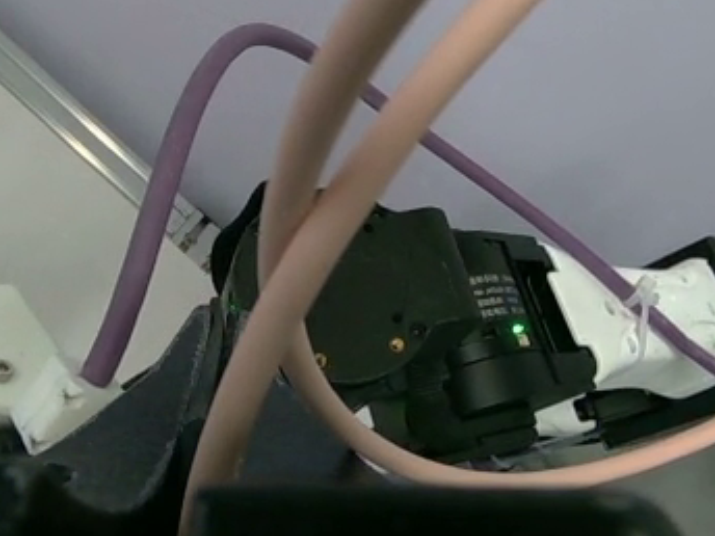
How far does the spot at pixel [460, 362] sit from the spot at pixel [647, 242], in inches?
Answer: Around 17.5 inches.
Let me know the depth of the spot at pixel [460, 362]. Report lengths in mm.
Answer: Around 298 millimeters.
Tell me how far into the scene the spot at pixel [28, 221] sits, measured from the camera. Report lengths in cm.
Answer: Around 65.2 centimeters.
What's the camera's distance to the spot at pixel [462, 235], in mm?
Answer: Around 315 millimeters.
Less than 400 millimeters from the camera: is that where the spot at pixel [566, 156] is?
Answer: No.
